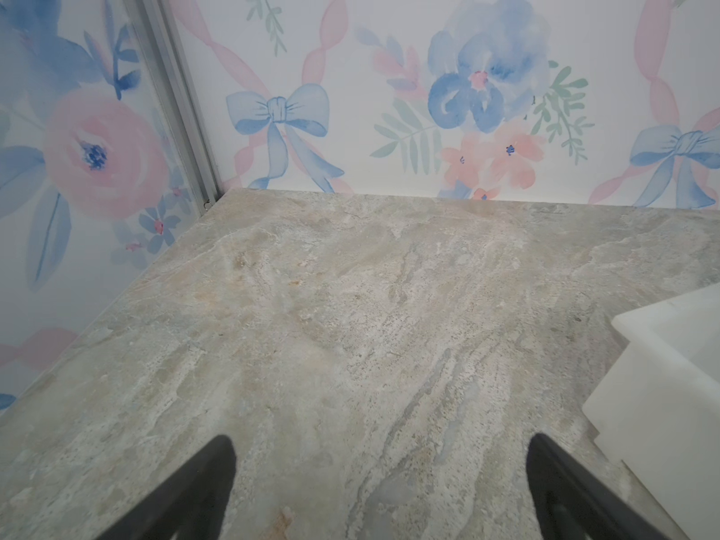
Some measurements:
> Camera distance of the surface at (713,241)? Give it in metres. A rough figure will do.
About 0.33 metres.
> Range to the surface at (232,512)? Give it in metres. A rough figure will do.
About 0.16 metres.
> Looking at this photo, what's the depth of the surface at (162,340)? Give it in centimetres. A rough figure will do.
About 25 centimetres.
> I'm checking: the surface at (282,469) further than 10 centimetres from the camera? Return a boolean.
True
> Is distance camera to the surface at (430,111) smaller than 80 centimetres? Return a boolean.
True
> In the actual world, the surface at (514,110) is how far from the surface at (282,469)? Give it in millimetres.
About 446 millimetres.
